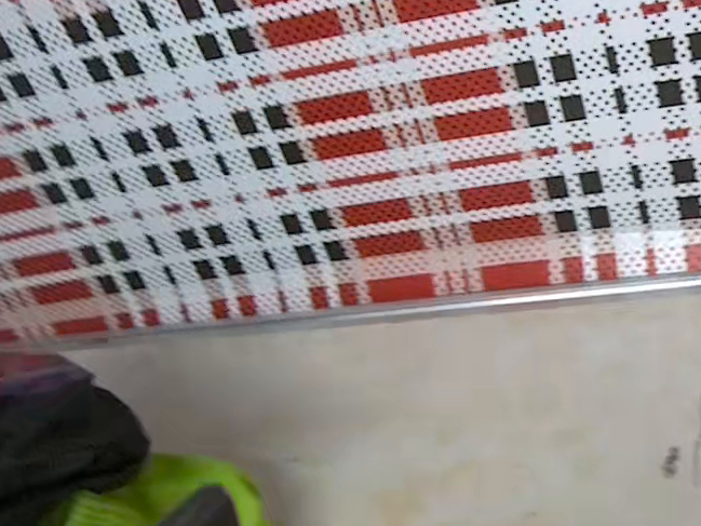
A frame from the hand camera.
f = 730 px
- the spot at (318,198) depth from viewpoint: 0.702 meters
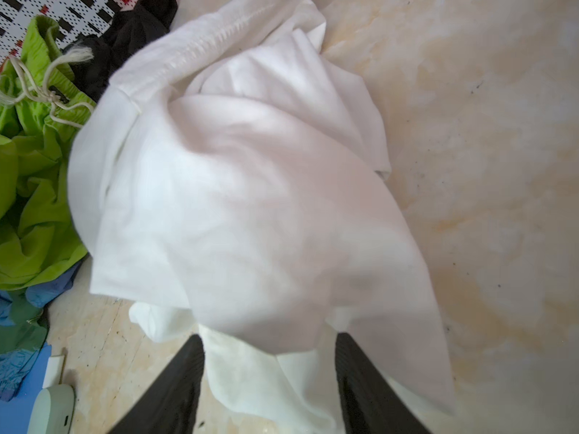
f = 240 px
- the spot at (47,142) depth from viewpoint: 0.305 meters
